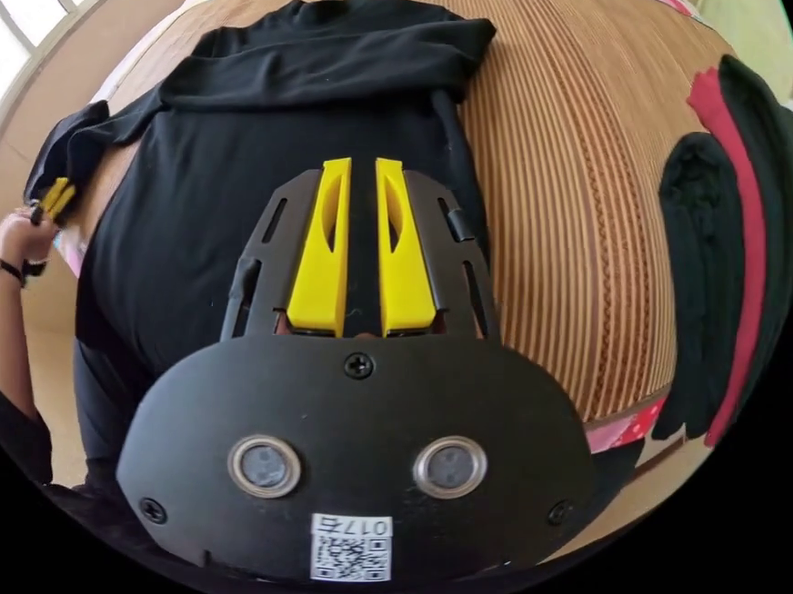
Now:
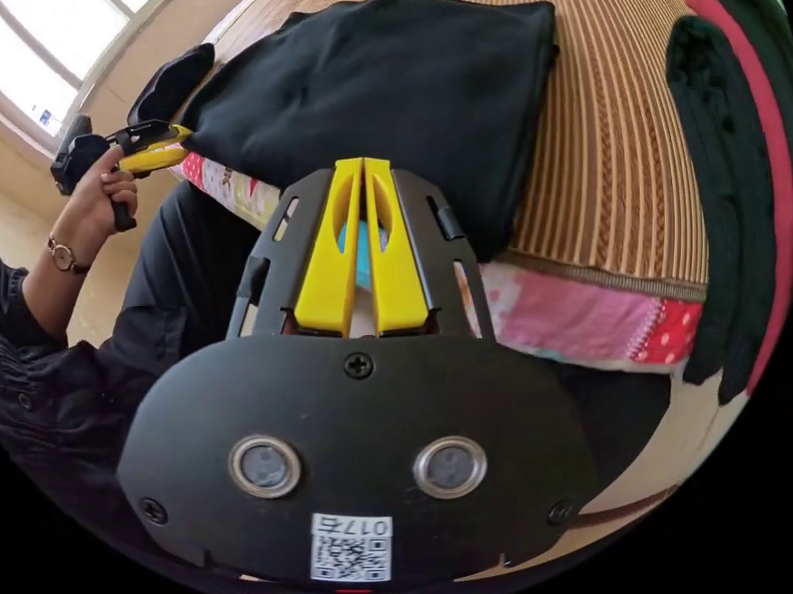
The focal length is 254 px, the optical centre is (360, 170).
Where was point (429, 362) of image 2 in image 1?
on the gripper
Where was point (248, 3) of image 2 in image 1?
[155, 35]
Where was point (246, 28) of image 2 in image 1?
[151, 72]
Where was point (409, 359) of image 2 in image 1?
on the gripper
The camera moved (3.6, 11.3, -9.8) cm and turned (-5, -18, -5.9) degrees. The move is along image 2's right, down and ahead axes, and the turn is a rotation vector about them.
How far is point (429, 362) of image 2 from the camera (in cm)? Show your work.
Same point in image 1: it moves with the camera, so can't triangulate
Depth by eye ≈ 4.5 cm
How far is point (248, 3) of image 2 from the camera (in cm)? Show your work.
Same point in image 1: (155, 35)
Lens distortion: too large to triangulate
Depth by eye ≈ 89.1 cm
